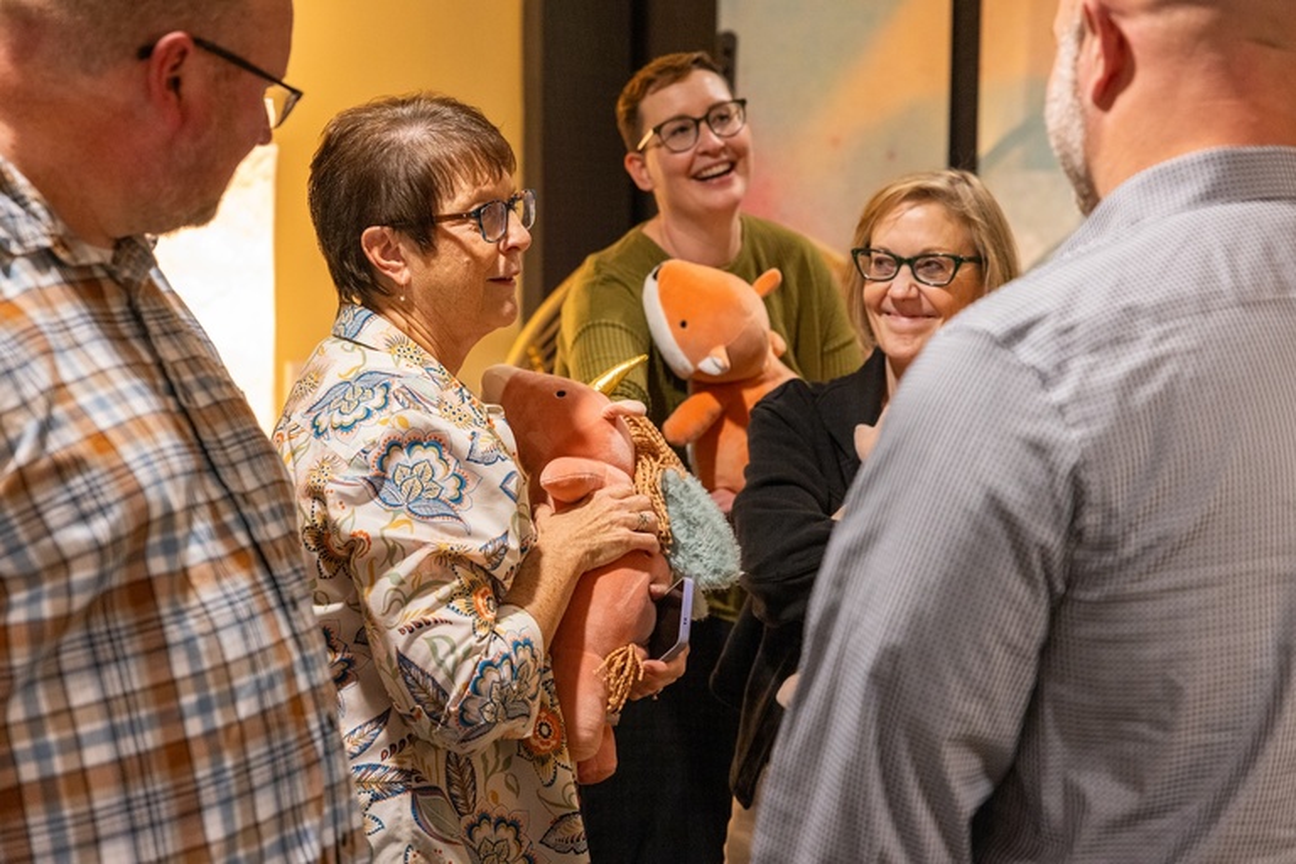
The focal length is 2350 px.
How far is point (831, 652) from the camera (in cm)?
185.8
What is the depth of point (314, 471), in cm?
233.4
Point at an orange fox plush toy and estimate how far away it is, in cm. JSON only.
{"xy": [714, 363], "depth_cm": 314.1}
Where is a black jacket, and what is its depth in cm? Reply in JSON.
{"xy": [788, 540], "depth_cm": 275.7}
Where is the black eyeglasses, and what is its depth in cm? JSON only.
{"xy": [274, 85], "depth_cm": 202.4}
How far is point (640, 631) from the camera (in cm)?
260.9
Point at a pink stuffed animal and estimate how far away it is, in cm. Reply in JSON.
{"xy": [608, 593], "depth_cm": 257.3}
